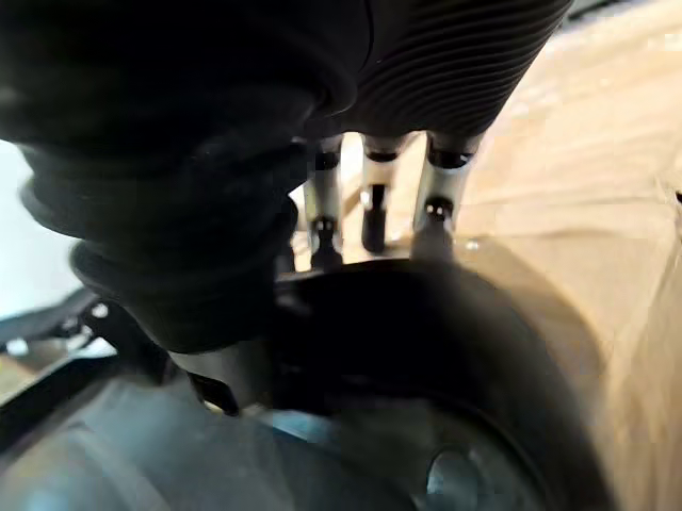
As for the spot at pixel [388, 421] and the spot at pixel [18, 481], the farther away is the spot at pixel [18, 481].
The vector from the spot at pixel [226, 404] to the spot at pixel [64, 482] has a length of 0.067 meters.
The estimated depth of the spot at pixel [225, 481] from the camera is 0.075 meters.
